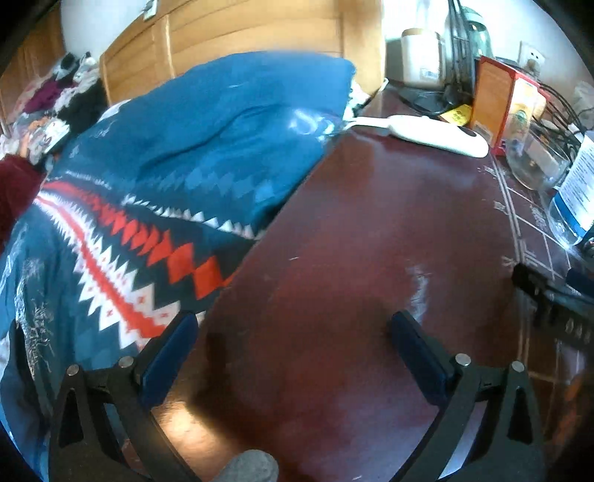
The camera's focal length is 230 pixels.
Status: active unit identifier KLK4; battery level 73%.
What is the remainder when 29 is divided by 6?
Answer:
The remainder is 5.
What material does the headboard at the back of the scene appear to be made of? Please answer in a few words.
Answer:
Light brown wood.
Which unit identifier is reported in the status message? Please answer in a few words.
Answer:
The identifier is KLK4.
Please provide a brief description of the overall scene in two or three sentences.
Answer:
A dark reddish-brown surface stands beside a bed covered with a blue patterned blanket. A white elongated object, an orange box, a clear container and several cables are gathered toward the far and right side of the surface, while a pile of clothing lies at the far left. The dark jaws of a gripper are visible at the bottom of the view.
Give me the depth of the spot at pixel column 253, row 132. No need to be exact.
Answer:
226 millimetres from the camera.
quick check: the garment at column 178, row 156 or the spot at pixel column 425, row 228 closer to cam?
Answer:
The spot at pixel column 425, row 228 is nearer the lens.
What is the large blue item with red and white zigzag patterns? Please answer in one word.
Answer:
Blanket
